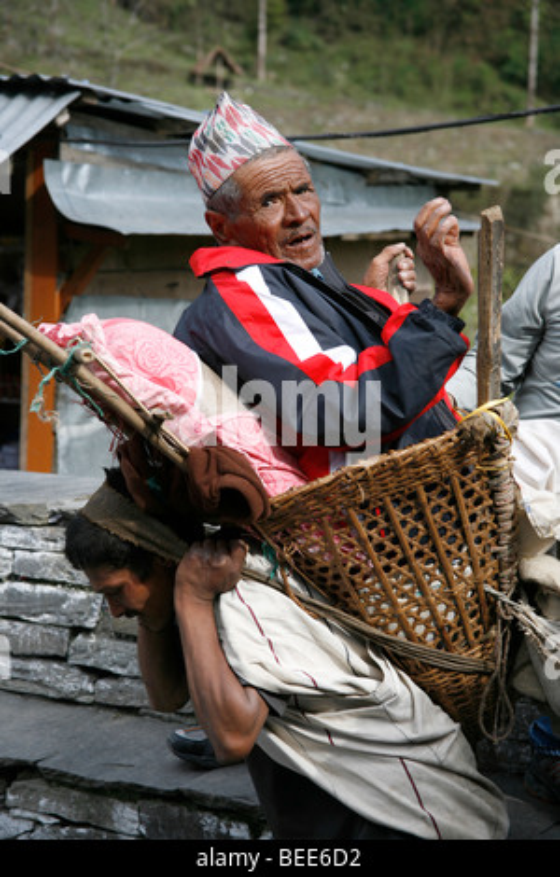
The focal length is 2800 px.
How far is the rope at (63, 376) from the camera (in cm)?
320.4
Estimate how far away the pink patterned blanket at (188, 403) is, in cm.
327.8
